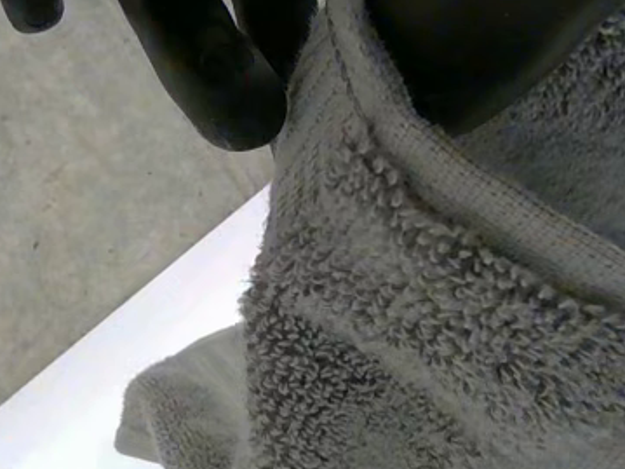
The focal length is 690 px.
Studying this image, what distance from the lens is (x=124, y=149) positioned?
0.664 m

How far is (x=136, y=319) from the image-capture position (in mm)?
609

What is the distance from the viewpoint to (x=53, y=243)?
638 mm

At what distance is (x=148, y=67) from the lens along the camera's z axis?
66.7cm

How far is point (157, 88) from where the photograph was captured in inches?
26.51

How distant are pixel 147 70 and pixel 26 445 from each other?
14.48 inches

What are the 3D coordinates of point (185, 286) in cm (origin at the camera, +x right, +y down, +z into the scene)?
(-11.5, 4.7, 60.8)

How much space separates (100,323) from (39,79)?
0.798 ft

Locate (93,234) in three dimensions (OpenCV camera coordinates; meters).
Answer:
(-0.217, 0.000, 0.656)

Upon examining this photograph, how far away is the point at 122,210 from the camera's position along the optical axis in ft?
2.194

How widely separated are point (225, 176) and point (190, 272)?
13.1 centimetres

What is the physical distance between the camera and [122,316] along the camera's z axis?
2.107 ft

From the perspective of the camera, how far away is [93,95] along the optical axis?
0.643 m

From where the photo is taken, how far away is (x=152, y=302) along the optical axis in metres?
0.626

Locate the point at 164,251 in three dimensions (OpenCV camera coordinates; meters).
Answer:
(-0.153, 0.018, 0.693)
